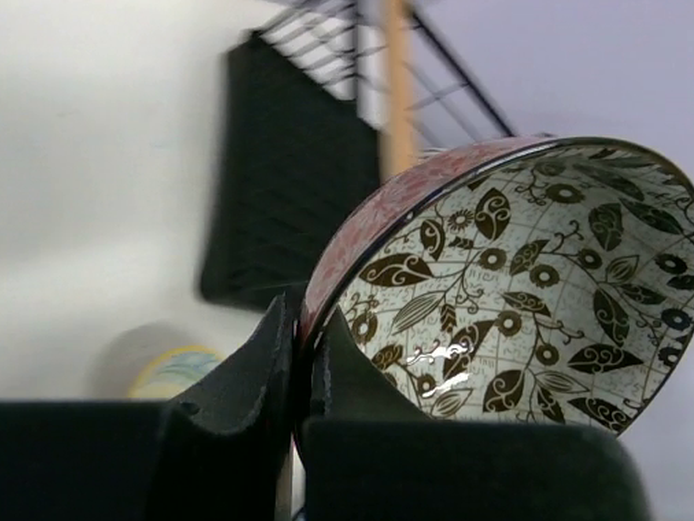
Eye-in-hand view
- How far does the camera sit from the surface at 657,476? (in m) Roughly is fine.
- It's roughly 0.87 meters from the lens.
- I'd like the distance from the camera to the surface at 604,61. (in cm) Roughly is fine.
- Its depth is about 78 centimeters.
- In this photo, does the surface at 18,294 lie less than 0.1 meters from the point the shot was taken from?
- no
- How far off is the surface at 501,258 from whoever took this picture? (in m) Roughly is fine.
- It's 0.17 meters away.
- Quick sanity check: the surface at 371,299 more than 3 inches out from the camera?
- yes
